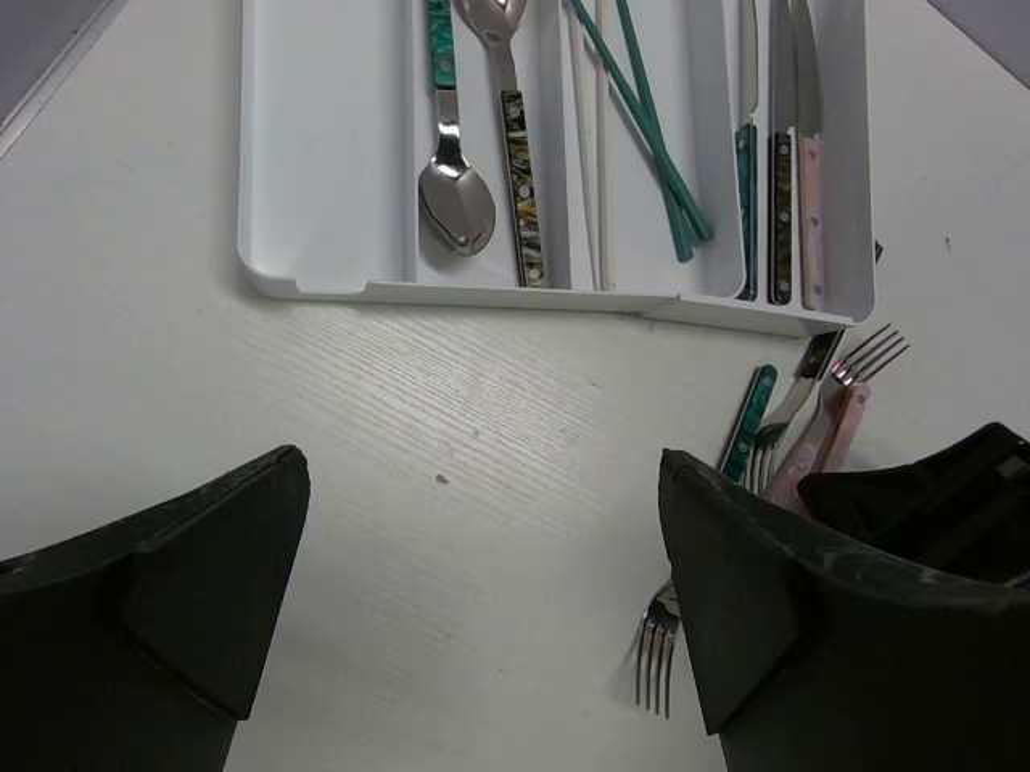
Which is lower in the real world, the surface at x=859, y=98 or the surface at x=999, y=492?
the surface at x=859, y=98
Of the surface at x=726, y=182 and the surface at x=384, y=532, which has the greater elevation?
the surface at x=726, y=182
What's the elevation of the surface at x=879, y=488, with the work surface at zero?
7.0 cm
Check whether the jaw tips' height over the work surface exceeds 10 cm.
yes
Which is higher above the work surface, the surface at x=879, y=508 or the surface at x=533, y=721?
the surface at x=879, y=508
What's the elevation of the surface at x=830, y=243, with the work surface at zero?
1.5 cm
